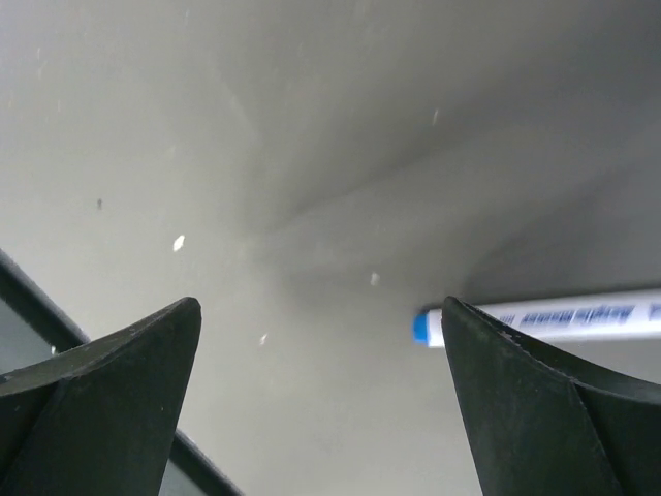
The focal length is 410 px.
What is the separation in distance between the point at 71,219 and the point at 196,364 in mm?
100

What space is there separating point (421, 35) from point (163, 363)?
0.387 feet

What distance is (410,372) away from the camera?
0.183 meters

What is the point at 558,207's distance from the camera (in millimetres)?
126

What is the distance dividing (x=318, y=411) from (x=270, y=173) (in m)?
0.136

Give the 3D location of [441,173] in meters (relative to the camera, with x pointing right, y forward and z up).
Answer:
(0.036, 0.131, 0.025)

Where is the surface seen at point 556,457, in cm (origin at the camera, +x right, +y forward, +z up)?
(4.3, 7.6, -3.9)

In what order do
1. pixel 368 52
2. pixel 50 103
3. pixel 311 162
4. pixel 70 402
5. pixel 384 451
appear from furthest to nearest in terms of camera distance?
pixel 384 451
pixel 50 103
pixel 311 162
pixel 368 52
pixel 70 402

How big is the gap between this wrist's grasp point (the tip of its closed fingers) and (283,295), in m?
0.036

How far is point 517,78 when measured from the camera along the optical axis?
0.111 meters

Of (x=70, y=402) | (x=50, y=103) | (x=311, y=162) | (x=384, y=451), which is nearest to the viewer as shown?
(x=70, y=402)

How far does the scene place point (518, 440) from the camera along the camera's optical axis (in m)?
0.091

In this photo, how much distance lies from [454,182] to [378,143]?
0.092 feet

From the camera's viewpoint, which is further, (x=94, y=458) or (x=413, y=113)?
(x=413, y=113)

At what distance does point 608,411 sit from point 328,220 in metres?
0.108

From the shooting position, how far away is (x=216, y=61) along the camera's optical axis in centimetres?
13.4

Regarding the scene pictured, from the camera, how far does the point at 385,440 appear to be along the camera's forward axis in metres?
0.216

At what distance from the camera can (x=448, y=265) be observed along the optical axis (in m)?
0.148

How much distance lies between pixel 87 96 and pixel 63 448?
5.34 inches

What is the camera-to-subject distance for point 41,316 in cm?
25.5

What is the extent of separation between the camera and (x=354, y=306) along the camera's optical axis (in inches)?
6.78

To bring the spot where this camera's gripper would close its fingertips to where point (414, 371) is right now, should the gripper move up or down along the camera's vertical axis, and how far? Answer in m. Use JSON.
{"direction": "down", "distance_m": 0.034}

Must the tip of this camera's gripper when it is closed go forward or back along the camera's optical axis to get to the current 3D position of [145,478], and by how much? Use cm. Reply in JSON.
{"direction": "back", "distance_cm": 4.5}

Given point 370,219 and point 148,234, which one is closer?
point 370,219

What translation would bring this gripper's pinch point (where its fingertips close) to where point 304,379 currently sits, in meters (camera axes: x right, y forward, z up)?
(-0.010, 0.060, -0.046)

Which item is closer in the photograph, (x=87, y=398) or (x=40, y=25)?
(x=87, y=398)

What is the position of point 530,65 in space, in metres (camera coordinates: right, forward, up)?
(0.054, 0.109, 0.050)
